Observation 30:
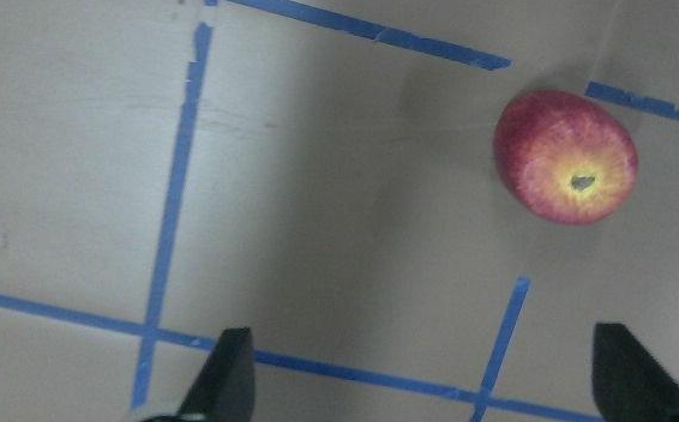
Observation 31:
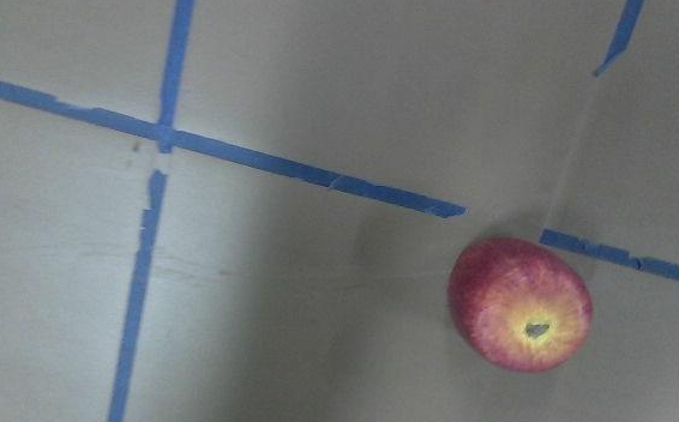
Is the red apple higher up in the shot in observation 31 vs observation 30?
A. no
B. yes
A
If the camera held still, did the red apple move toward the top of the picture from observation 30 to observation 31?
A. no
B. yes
A
